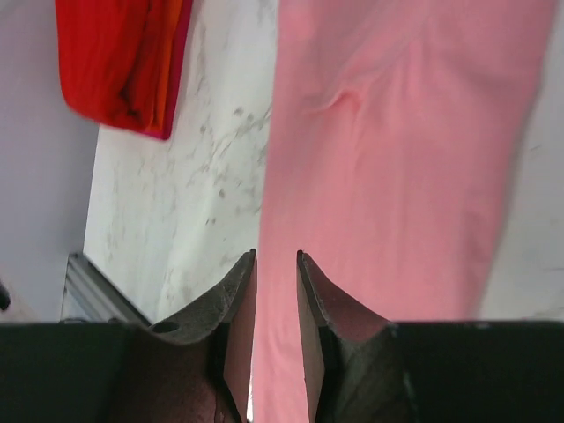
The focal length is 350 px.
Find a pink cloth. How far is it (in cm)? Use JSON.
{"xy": [404, 97], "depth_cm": 25.6}
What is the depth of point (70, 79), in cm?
49.7
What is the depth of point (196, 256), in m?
0.42
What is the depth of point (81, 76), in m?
0.46
